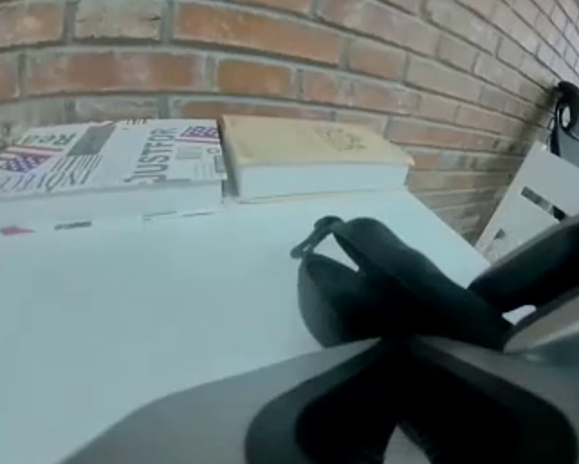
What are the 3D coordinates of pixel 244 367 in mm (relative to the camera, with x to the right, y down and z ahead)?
(-30, 80, 163)

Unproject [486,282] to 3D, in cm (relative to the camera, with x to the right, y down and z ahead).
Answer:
(10.0, 2.9, 11.6)

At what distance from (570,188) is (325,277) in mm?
612

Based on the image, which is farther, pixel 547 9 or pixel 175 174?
pixel 547 9

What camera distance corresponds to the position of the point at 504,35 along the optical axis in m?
0.376

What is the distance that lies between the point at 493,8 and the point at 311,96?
433 millimetres

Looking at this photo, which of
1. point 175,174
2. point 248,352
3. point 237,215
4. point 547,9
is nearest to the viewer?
point 248,352

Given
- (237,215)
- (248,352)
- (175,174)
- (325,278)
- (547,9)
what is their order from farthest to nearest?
1. (547,9)
2. (237,215)
3. (175,174)
4. (248,352)
5. (325,278)

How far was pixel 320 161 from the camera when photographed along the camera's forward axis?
0.930 feet

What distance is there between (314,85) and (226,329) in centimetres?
35.2

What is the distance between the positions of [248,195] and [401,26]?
364 mm

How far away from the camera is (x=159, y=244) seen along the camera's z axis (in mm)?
232

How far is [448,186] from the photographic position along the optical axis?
0.622 m

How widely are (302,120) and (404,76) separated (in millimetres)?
203

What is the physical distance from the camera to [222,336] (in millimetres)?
177

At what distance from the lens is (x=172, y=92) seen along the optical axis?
1.115 feet

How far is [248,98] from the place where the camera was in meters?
0.371

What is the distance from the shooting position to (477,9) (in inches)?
13.21

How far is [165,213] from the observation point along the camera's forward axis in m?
0.259

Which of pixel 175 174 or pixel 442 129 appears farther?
pixel 442 129

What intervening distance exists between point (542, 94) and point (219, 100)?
87.5 centimetres

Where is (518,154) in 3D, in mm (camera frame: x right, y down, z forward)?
(727, -253, 649)

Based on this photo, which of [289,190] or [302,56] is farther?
[302,56]
